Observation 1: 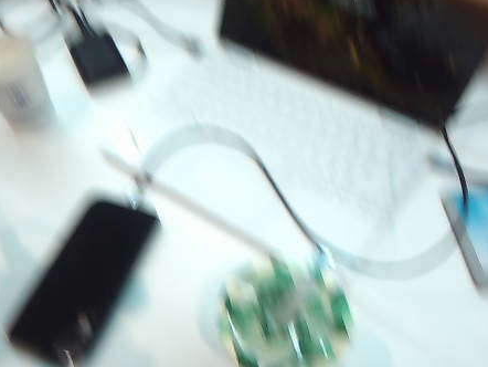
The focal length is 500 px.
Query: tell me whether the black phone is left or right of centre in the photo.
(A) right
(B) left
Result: (B)
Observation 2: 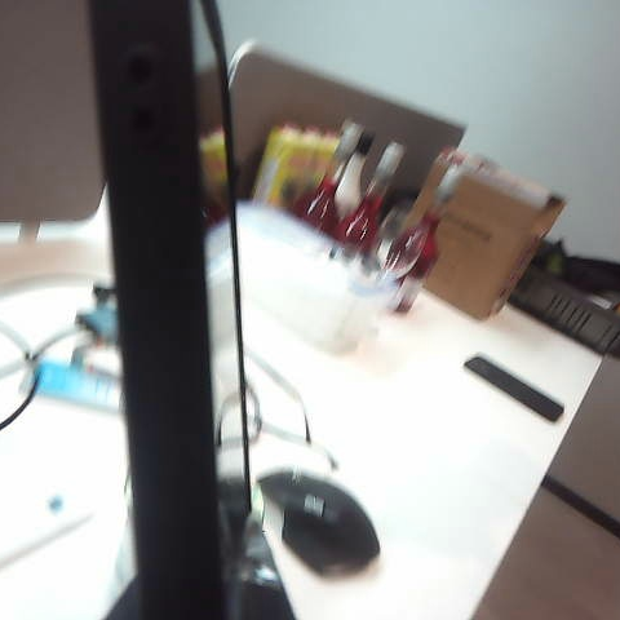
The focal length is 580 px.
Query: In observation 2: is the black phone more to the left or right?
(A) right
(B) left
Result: (A)
